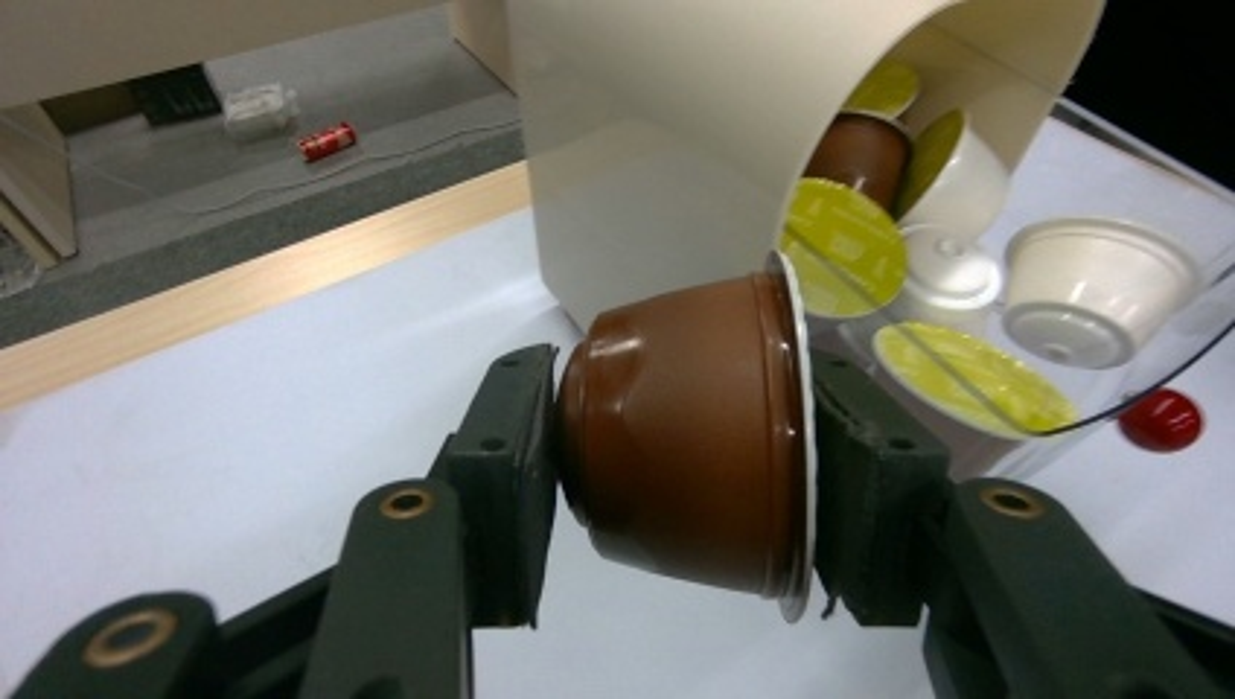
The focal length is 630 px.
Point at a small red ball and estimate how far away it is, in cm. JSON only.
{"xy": [1160, 423], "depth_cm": 16.1}
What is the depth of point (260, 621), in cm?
6.2
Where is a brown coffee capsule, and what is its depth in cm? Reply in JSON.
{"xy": [685, 429], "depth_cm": 8.1}
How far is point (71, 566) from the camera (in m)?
0.28
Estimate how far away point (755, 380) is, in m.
0.08
